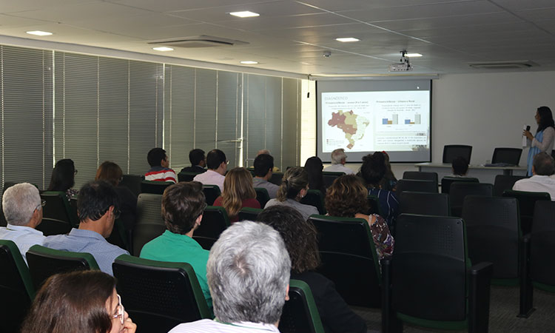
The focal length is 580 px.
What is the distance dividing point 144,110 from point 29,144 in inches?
94.3

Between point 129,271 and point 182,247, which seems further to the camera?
point 182,247

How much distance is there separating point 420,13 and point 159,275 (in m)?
4.52

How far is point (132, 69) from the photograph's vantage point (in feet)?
33.4

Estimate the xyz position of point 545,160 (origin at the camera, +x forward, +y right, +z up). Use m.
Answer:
(6.03, 2.77, 0.06)

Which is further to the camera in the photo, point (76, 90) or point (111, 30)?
point (76, 90)

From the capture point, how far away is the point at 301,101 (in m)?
14.6

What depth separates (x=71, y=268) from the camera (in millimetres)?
2527

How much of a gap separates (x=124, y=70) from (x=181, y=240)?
772 centimetres

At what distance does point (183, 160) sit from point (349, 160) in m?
4.25

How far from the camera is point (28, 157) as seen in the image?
8.59 meters

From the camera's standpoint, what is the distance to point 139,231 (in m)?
5.05

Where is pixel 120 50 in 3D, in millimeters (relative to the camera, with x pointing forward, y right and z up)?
(9664, -2603, 1917)

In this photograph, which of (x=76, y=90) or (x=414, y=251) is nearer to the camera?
(x=414, y=251)

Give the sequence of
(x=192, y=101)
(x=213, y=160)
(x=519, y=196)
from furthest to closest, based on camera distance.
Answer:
(x=192, y=101) > (x=213, y=160) > (x=519, y=196)

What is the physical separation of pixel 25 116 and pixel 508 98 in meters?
9.97

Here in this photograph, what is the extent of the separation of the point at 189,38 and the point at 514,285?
17.1 ft

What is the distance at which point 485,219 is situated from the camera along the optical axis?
4.82 m

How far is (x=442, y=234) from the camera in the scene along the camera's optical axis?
369 cm

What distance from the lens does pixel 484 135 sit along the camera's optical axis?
13383 millimetres

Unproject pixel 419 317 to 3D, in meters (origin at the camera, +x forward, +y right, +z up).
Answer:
(3.77, 0.92, -0.98)

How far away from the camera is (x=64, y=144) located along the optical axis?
9148 mm

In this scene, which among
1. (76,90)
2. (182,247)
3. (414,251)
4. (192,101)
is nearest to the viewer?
(182,247)
